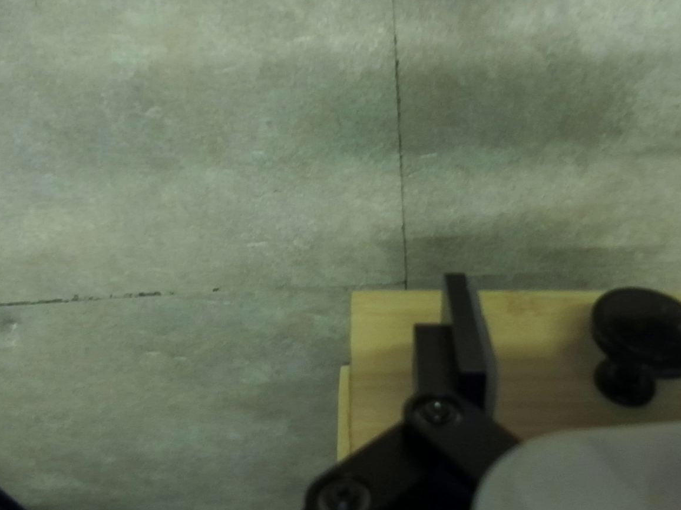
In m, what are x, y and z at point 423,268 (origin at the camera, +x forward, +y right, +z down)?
(0.305, 0.041, 0.007)

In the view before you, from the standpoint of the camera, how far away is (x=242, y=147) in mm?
256

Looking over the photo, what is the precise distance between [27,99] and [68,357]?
167 mm

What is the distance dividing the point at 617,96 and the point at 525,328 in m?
0.107

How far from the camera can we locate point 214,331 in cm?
34.2

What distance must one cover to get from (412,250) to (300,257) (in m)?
0.053

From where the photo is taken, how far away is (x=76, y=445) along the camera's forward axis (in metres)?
0.435

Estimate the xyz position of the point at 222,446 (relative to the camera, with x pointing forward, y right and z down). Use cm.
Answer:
(43.6, -8.0, 13.2)

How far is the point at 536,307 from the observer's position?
19.6 cm

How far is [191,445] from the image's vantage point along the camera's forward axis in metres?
0.436

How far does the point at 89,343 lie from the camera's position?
0.352 m

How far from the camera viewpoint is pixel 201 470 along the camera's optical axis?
18.20 inches

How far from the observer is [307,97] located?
0.784 feet

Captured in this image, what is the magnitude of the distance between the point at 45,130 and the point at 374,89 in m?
0.127

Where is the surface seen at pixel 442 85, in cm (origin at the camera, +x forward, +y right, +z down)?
(23.4, 3.8, -6.3)

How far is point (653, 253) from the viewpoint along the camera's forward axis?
0.295m

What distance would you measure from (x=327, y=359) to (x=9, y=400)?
19.5cm

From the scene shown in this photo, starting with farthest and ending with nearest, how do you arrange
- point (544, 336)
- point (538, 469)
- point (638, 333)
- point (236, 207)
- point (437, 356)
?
point (236, 207) → point (544, 336) → point (638, 333) → point (437, 356) → point (538, 469)

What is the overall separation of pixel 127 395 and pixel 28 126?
0.192m

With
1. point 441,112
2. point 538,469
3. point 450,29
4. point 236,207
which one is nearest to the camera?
point 538,469

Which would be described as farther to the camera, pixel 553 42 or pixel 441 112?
pixel 441 112

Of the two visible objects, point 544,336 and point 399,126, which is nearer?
point 544,336

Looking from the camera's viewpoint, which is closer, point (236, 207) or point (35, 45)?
point (35, 45)
